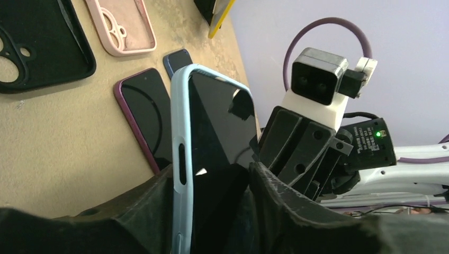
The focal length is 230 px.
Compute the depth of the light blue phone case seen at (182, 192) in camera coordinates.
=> 10.1 cm
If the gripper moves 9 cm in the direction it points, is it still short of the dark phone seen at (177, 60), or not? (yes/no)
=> Yes
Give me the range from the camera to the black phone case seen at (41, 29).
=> 15.9 cm
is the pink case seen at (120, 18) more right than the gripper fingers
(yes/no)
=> No
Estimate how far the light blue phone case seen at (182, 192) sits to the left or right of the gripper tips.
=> Left: 1.2 cm
